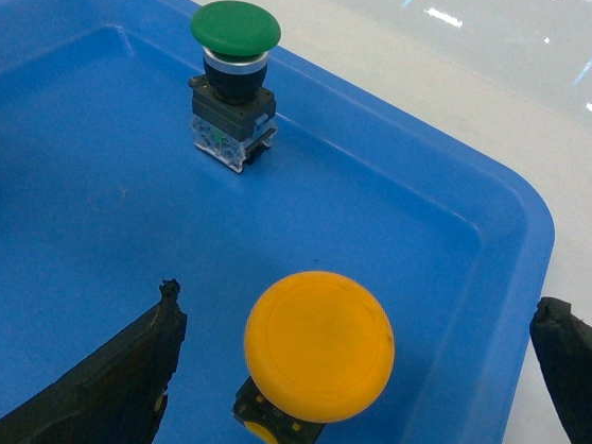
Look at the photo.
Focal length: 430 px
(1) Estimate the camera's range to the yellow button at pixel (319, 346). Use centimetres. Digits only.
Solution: 10.2
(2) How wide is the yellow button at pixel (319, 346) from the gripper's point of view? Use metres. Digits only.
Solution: 0.037
